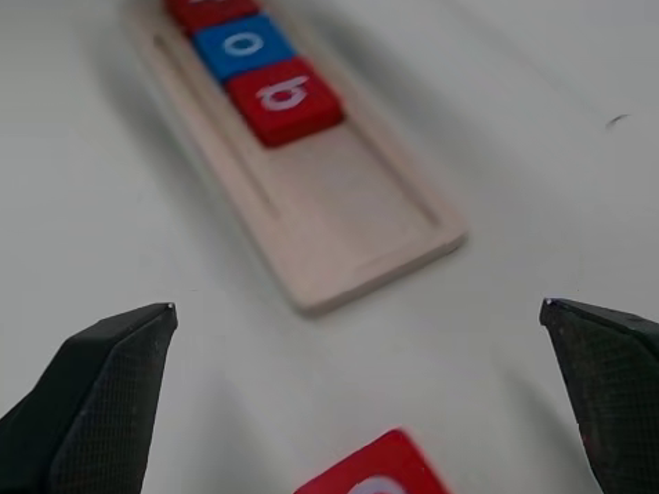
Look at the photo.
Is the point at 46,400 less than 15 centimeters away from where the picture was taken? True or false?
true
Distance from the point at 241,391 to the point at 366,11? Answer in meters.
~0.173 meters
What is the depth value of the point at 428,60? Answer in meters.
~0.217 meters
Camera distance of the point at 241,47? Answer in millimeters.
~198 millimeters
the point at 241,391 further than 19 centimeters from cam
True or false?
false
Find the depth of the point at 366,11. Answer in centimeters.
~23.5 centimeters
